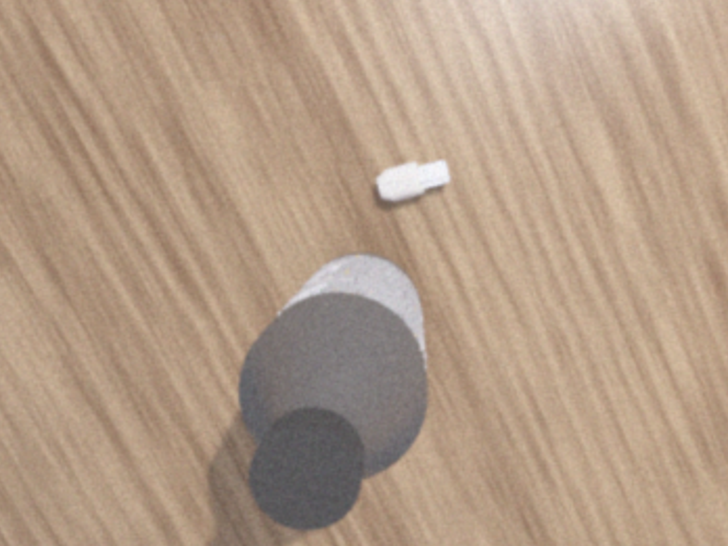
Let me check the distance from the plug @ (x=411, y=180) to the surface at (x=151, y=400). Report lengths in centimeters. Round it. Answer in a sentence. Answer: The 3D distance between the plug @ (x=411, y=180) and the surface at (x=151, y=400) comes to 20 centimeters.
Please tell me the depth of the plug @ (x=411, y=180) as seen from the camera. Report lengths in centimeters. Round it. Answer in a sentence. Answer: The camera sees the plug @ (x=411, y=180) at a depth of 34 centimeters.
Estimate how far the surface at (x=114, y=440) lies from the bottle @ (x=331, y=375) in the physical scene. Report lengths in centimeters. Round it. Answer in a sentence. Answer: From the bottle @ (x=331, y=375) to the surface at (x=114, y=440) it is 25 centimeters.
